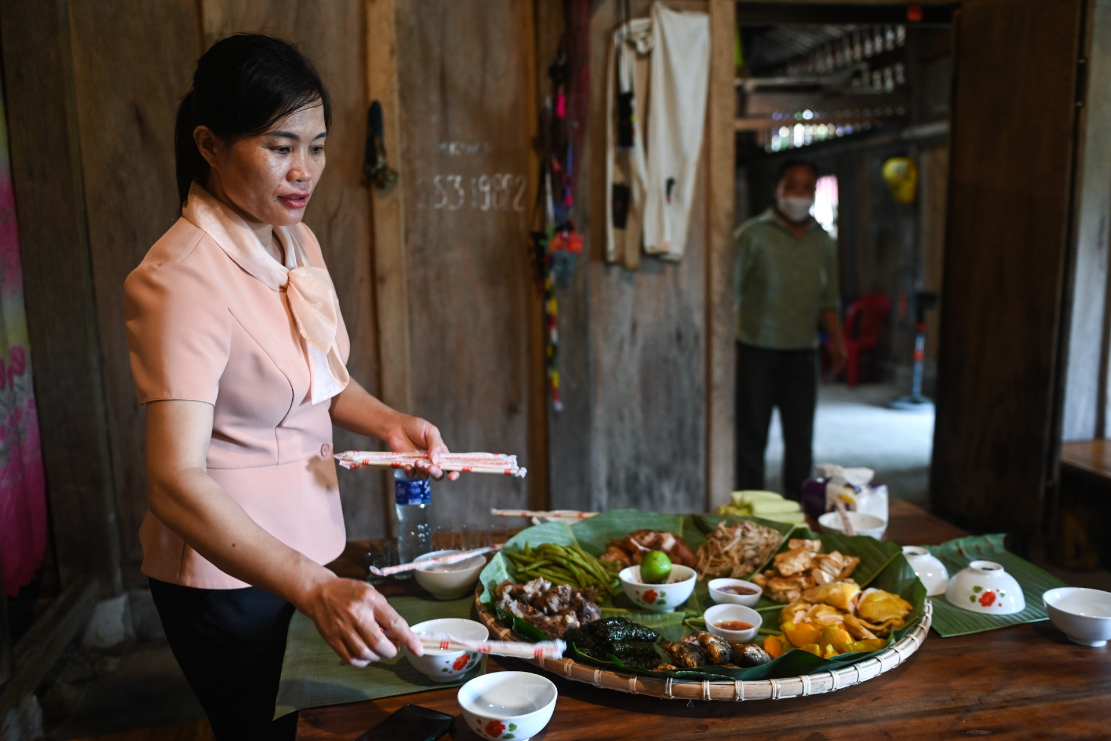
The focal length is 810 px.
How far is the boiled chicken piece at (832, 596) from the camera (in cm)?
169.8
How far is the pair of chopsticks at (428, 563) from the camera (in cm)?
183.9
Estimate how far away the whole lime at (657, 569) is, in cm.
179.2
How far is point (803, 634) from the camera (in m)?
1.561
